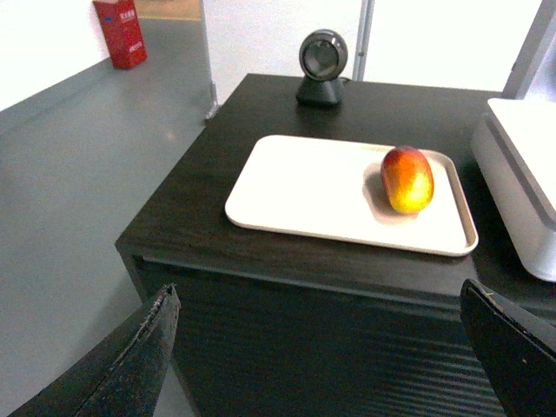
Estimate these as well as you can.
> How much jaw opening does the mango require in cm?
5.9 cm
